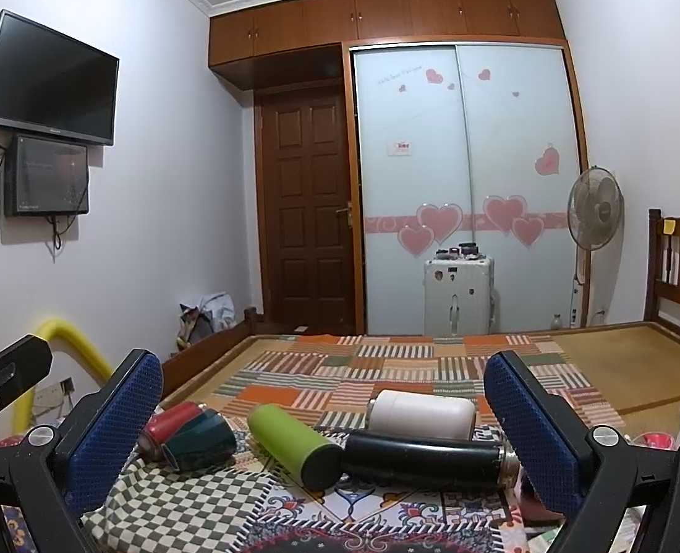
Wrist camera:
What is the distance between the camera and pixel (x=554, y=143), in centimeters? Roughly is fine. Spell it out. Two hundred six centimetres.
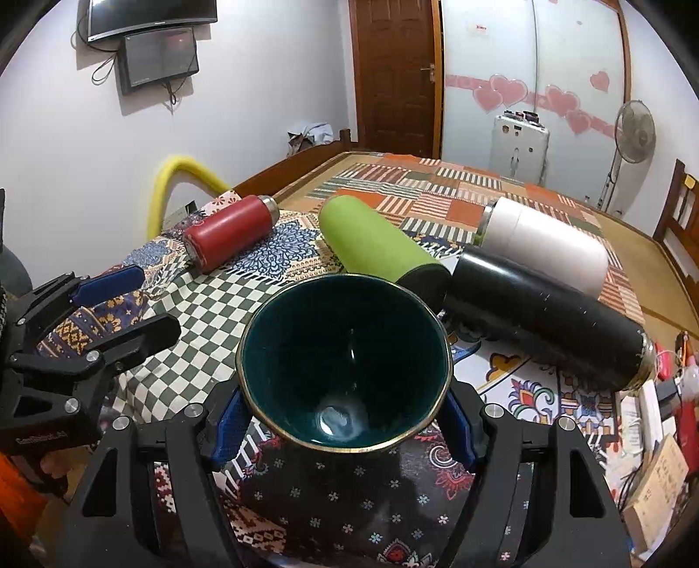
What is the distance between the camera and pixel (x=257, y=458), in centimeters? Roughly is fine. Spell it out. Fourteen centimetres.
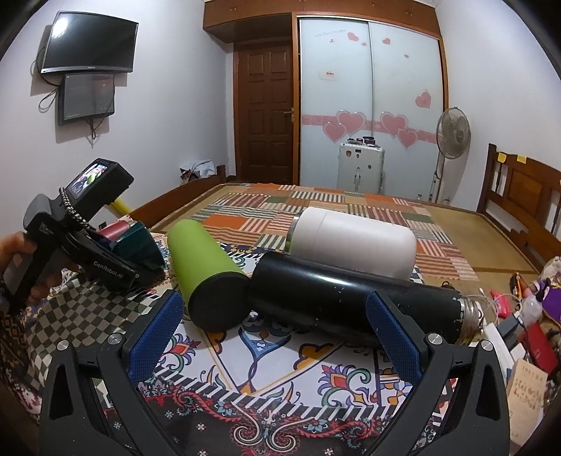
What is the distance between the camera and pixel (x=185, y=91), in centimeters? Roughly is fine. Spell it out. One hundred sixty-four centimetres.
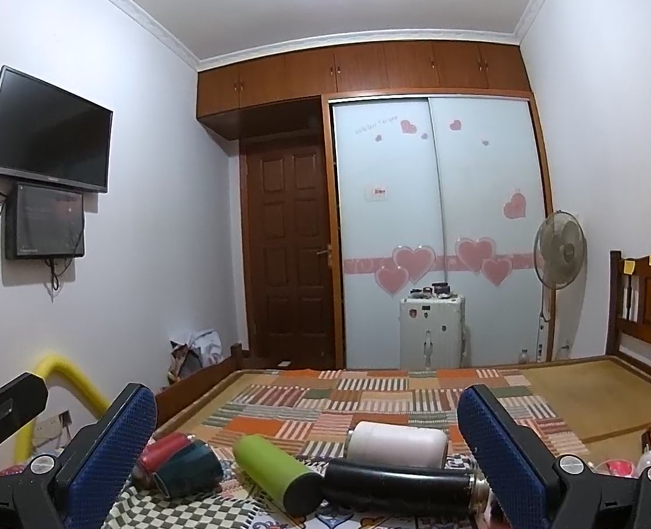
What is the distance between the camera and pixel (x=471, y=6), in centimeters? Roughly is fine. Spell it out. One hundred eighty-one centimetres.
